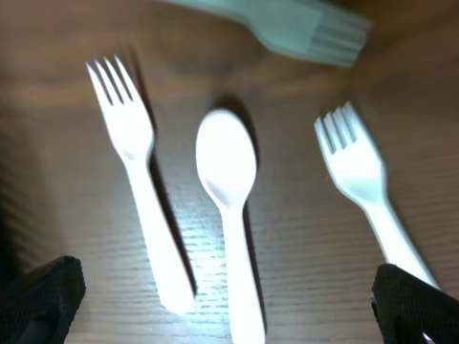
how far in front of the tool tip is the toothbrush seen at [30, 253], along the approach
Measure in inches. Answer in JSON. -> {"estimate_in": null}
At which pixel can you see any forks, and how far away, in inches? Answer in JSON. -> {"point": [142, 195], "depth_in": 7.5}
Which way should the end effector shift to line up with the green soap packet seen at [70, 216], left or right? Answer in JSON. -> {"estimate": null}
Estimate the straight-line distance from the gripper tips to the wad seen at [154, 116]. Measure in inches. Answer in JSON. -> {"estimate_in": null}
